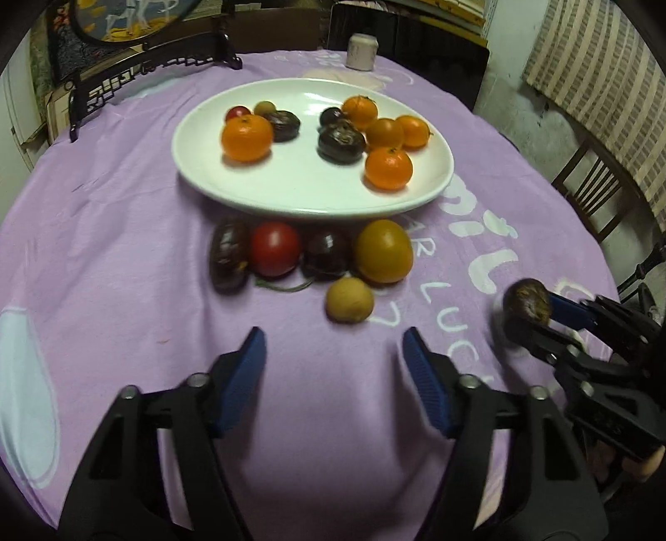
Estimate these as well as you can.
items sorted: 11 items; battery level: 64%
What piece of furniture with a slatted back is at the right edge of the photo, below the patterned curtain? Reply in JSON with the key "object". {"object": "chair"}
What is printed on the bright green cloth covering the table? The cloth is not bright green but light purple, and it has pale letters and shapes printed on it.
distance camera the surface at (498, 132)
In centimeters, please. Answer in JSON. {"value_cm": 34.3}
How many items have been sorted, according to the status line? 11 items
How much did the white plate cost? The photo can't show what the plate cost, so I can't tell.
